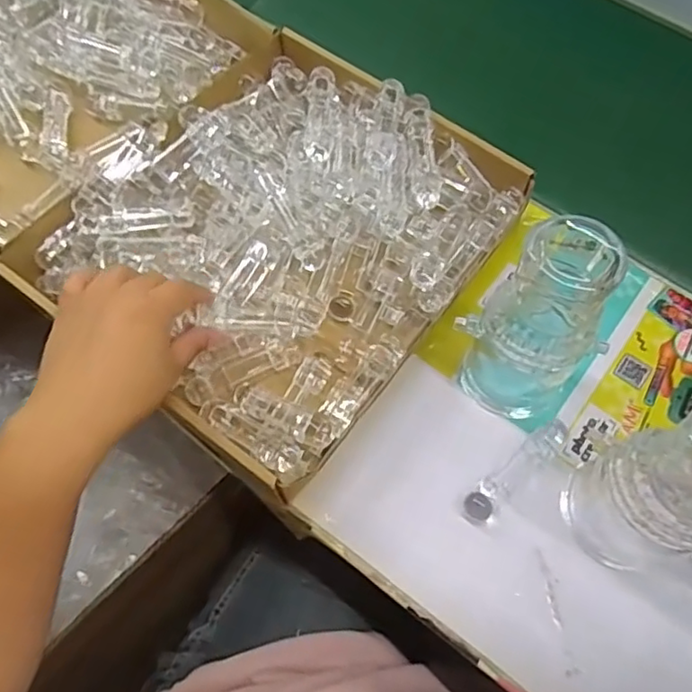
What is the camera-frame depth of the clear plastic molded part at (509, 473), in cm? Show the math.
Edge pixels: (466, 519), (564, 425)
Physical size parallel to the image plane ≈ 9.7 cm
Size in the image = √((564 - 466)² + (519 - 425)²) = 136 px
Focal length ≈ 610 px
Distance from the camera = focal length · physical size / size in the image = 610 · 9.7 / 136 = 43.5 cm
